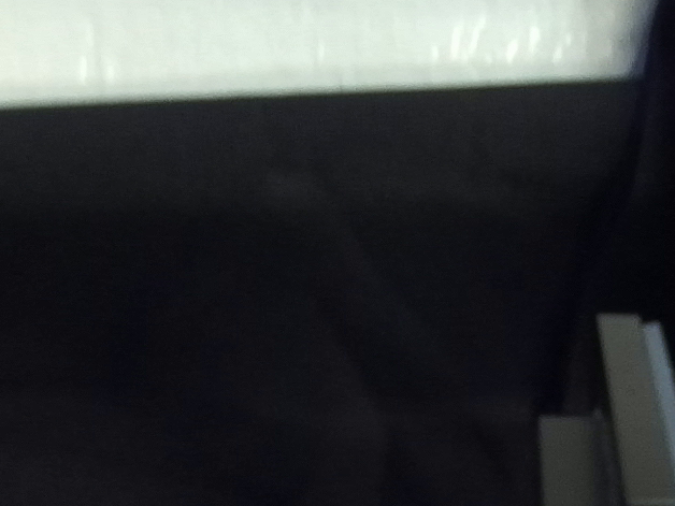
Input: What is the true 3D distance from pixel (365, 266) to pixel (133, 345)? Round it.
Output: about 4 cm
Input: What depth does the camera see pixel (379, 392) at? Round it.
Output: about 22 cm
Input: What distance separates pixel (391, 127) from the camera? Round it.
Output: about 20 cm
